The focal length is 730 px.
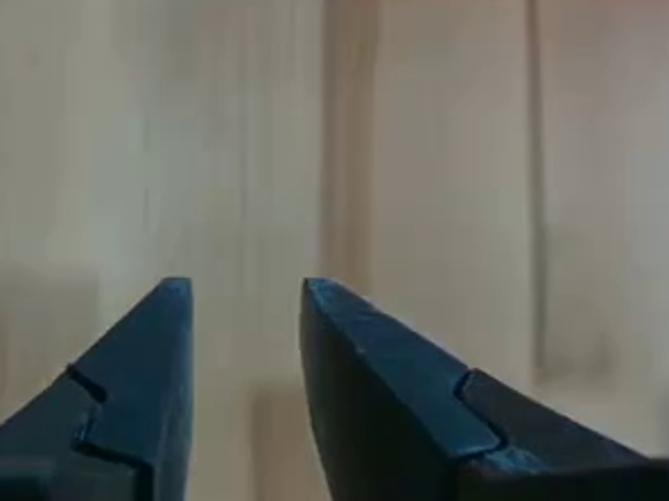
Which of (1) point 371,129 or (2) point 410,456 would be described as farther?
(1) point 371,129

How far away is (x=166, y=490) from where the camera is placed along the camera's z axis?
0.070 metres

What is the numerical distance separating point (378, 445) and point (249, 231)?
70 millimetres

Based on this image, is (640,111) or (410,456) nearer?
(410,456)

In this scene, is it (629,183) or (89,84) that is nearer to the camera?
(89,84)

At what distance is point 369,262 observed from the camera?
14.9 centimetres

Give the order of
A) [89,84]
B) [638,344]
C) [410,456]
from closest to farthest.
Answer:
[410,456]
[89,84]
[638,344]

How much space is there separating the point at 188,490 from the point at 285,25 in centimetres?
9.3

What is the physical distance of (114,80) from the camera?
0.461ft

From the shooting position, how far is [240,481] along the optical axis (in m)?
0.143

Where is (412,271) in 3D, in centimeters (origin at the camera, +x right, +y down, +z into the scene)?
(1.5, 0.4, 15.1)

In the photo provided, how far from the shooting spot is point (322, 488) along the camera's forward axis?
0.146 metres

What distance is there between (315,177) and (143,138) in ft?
0.115

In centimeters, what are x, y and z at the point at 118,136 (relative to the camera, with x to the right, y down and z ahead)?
(-4.3, -2.2, 14.0)

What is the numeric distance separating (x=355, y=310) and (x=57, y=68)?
3.24 inches

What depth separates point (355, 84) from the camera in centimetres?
15.0

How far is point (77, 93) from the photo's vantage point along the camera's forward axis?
0.456 feet

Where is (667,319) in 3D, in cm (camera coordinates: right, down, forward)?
(6.5, 1.3, 16.2)

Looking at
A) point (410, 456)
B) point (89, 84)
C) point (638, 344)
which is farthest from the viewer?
point (638, 344)

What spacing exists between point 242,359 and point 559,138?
78 millimetres

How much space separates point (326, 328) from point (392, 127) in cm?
6.6

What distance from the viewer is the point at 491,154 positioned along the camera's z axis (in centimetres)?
15.5

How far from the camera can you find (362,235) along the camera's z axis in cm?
14.9
